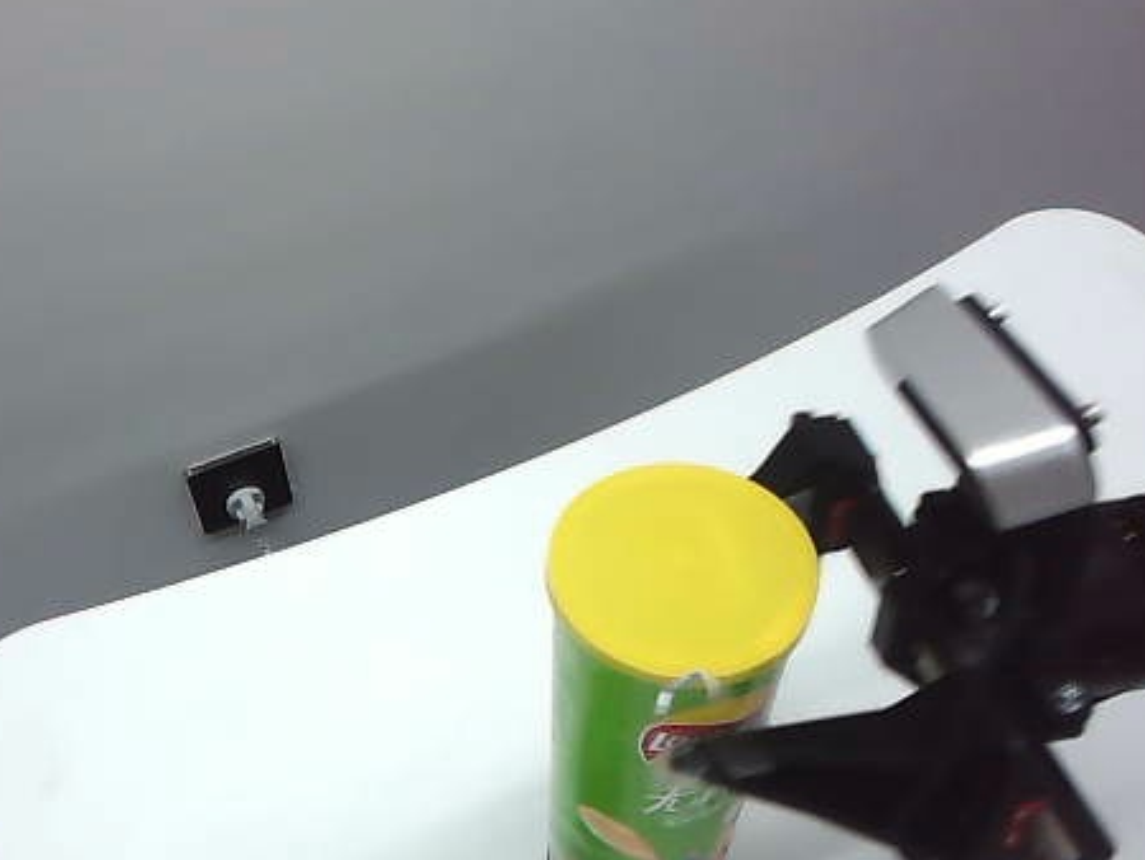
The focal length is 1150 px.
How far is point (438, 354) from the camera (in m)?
1.011
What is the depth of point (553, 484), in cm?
60.1
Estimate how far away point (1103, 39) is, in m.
1.082
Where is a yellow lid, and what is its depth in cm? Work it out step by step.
Pixel: (678, 571)
Edge pixels: (548, 572), (818, 572)
Size in the image = 818 - 548 = 270 px
Real size: about 7.0 cm
Depth = focal length * real size / size in the image = 1150 * 7.0 / 270 = 29.8 cm
